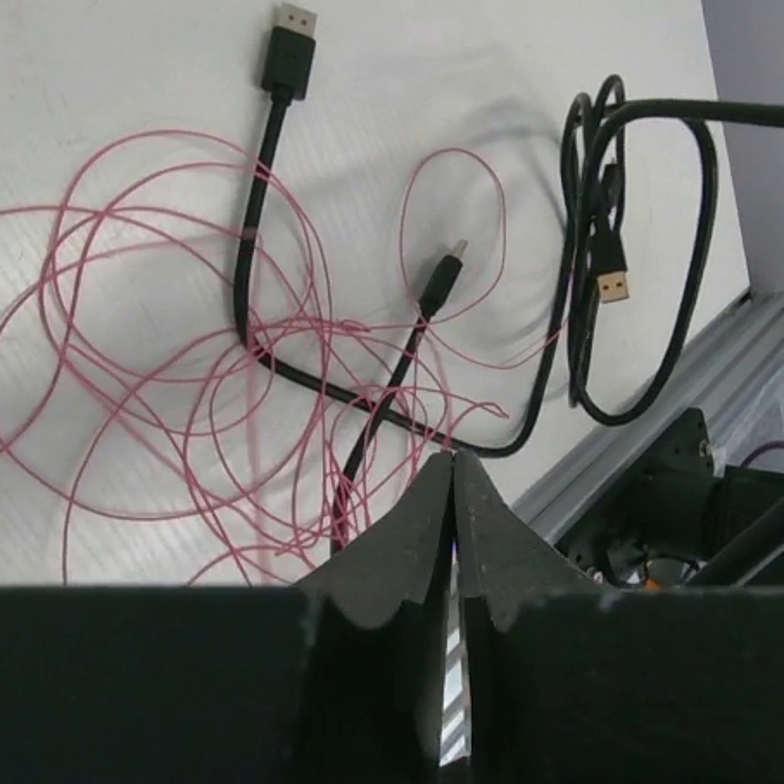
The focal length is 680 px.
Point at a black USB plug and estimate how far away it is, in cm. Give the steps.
Location: (290, 49)
Edges: (268, 48), (313, 57)
Size in the image = √((313 - 268)² + (57 - 48)²) = 46 px
Real size ≈ 1.9 cm
Distance from the camera = focal length · real size / size in the image = 680 · 1.9 / 46 = 28.1 cm
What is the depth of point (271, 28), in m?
0.303
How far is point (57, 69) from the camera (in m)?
0.248
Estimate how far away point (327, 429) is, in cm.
33.6
